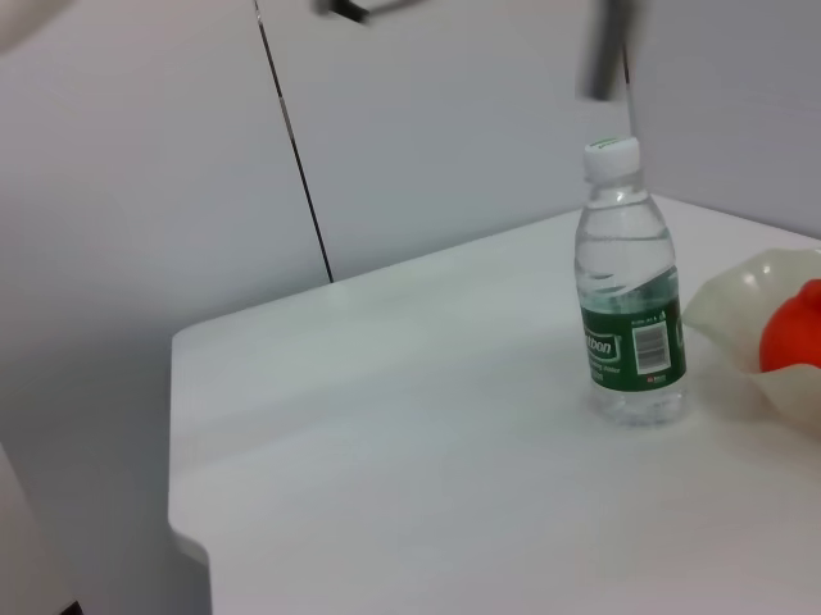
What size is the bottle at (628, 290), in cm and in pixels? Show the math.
Physical span ~ 17.7 cm
Edge pixels: (608, 140), (647, 424)
Span in the image = sqrt((647 - 608)**2 + (424 - 140)**2) = 287 px
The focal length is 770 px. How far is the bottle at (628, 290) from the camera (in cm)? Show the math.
Depth = focal length * physical span / span in the image = 770 * 17.7 / 287 = 47.5 cm
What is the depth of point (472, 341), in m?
0.669
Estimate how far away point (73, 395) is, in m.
0.873
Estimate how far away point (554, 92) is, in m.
0.916
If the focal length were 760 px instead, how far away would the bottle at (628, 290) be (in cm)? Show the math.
Depth = focal length * physical span / span in the image = 760 * 17.7 / 287 = 46.9 cm
